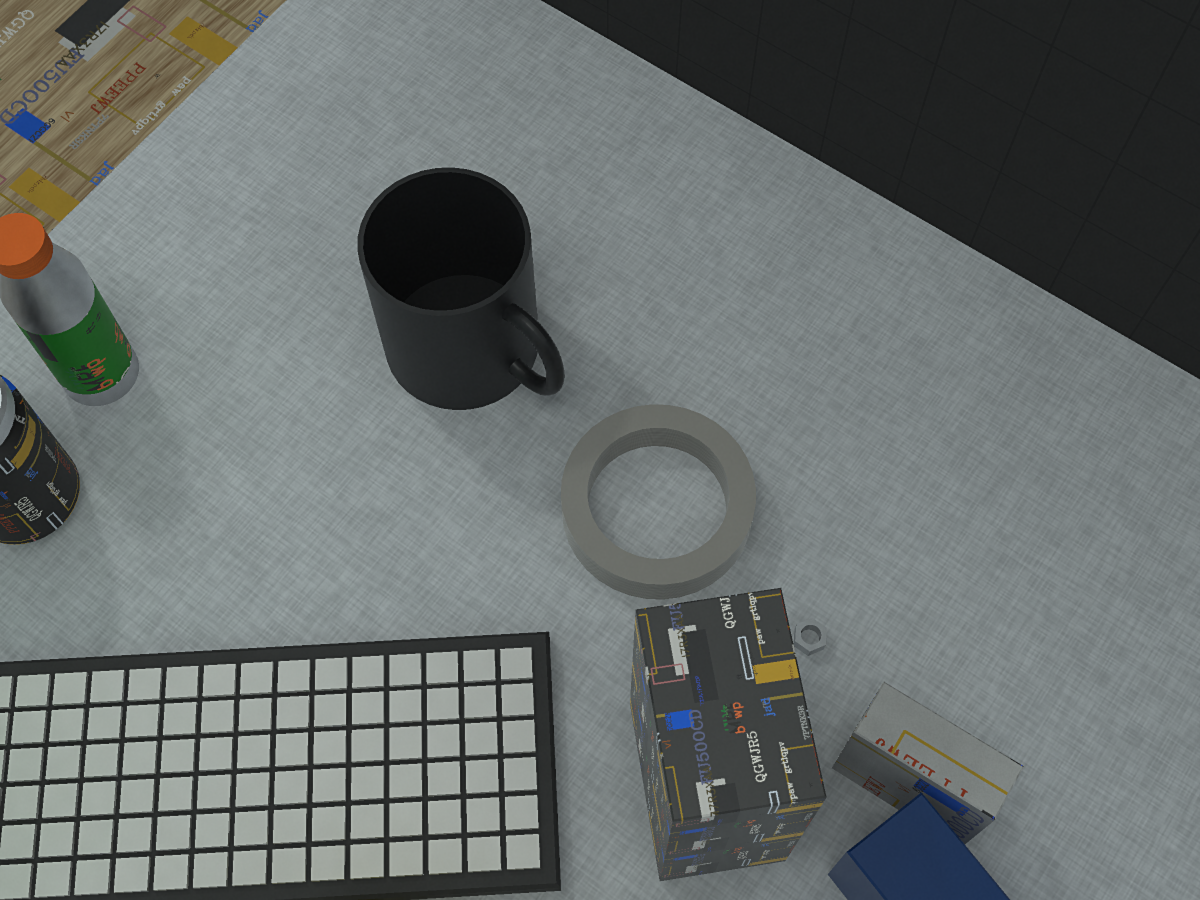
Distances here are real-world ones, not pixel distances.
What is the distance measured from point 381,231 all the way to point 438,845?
12.53 inches

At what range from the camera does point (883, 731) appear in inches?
27.91

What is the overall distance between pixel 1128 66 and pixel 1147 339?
0.661 feet

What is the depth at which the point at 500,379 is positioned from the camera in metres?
0.845

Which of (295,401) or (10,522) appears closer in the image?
(10,522)

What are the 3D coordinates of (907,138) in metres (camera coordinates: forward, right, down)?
(0.863, 0.174, -0.176)

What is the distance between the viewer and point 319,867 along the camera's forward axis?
0.742 metres

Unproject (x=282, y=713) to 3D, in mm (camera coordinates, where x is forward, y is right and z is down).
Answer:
(774, -161, 133)

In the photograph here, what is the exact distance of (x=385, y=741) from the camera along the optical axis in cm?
77.1

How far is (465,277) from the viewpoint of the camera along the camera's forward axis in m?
0.894

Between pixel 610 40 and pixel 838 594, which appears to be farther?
pixel 610 40

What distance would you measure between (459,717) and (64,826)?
200 millimetres

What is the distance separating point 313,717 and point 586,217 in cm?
33.8

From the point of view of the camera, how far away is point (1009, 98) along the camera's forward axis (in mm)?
787

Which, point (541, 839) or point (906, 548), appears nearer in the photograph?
point (541, 839)

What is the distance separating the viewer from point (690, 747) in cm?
62.6

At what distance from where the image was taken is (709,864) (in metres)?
0.731
